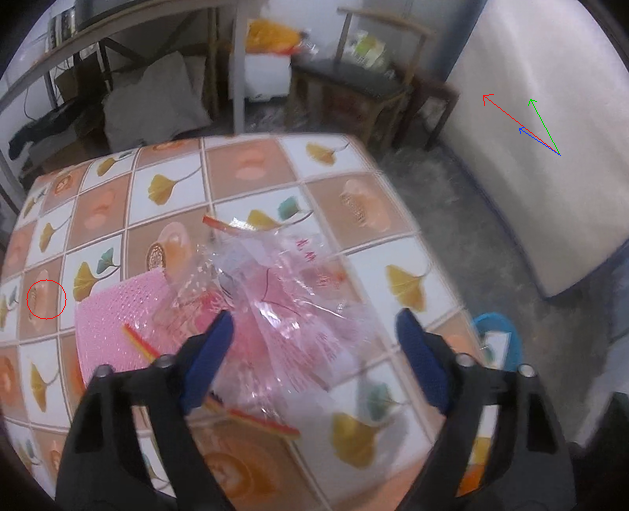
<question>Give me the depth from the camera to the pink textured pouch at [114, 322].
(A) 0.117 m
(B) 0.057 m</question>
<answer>A</answer>
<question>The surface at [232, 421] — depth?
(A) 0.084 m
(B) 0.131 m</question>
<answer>B</answer>
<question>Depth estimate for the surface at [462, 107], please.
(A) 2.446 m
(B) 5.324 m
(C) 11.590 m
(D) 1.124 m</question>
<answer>D</answer>
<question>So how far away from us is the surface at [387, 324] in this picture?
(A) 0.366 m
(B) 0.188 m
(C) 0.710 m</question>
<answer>B</answer>
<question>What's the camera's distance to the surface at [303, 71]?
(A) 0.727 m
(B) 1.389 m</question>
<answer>A</answer>
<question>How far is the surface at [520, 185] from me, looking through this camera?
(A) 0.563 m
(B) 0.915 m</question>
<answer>B</answer>
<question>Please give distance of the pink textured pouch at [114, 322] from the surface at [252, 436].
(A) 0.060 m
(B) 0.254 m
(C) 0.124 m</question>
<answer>C</answer>
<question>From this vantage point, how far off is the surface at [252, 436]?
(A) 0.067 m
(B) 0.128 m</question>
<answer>B</answer>
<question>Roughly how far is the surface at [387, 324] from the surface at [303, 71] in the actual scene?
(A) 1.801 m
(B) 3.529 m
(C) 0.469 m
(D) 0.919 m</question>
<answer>D</answer>
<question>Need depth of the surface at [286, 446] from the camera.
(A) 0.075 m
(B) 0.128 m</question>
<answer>B</answer>
